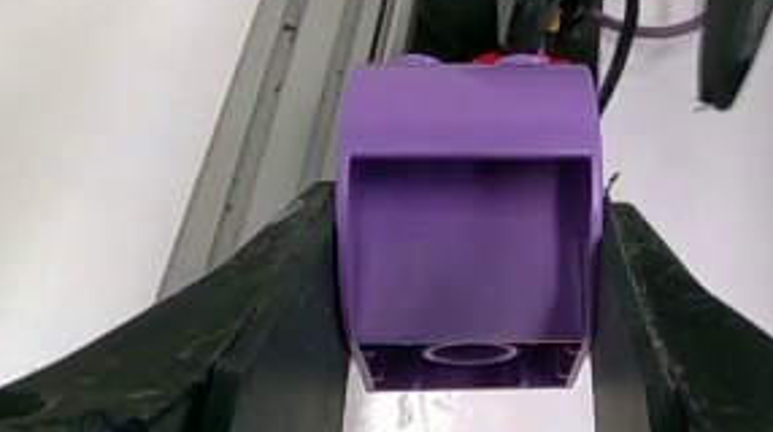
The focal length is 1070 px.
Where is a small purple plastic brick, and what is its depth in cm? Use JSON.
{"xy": [471, 160], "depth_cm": 12.9}
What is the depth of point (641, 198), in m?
0.572
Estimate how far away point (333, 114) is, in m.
0.525
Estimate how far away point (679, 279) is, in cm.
11.0
